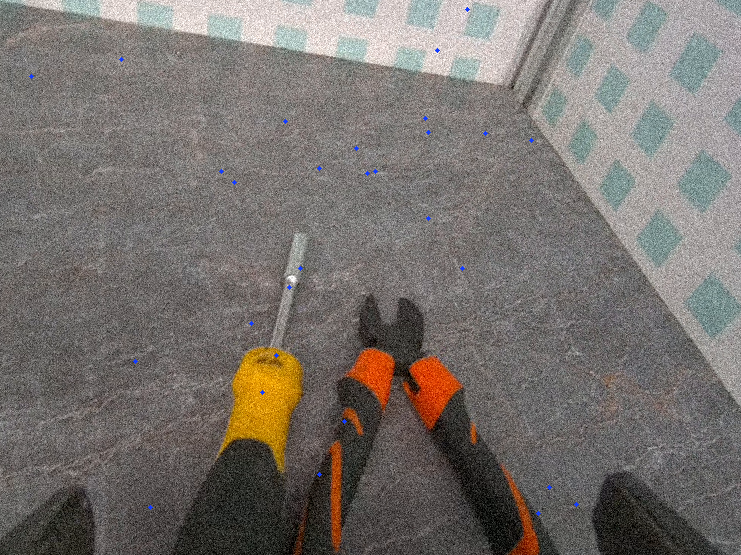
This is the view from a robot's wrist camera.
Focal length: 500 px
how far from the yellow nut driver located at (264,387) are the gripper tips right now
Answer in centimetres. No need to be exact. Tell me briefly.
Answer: Looks like 9 cm.
